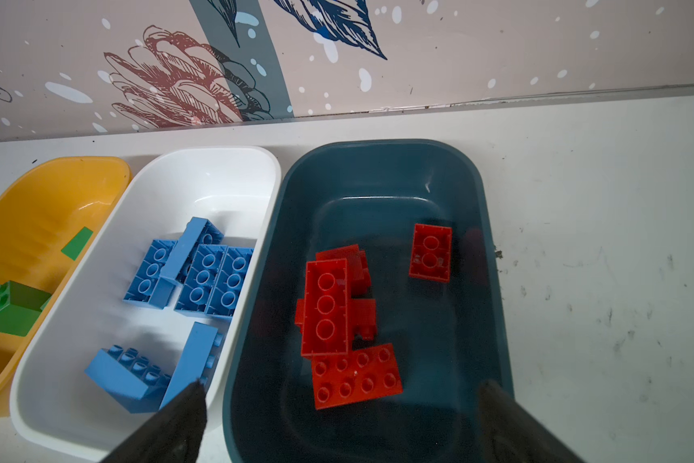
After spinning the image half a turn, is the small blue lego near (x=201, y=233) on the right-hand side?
Yes
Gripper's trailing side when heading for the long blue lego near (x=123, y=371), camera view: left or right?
Right
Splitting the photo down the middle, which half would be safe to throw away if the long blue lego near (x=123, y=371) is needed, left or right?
Right
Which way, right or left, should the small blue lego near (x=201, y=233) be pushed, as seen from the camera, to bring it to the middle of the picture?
Right
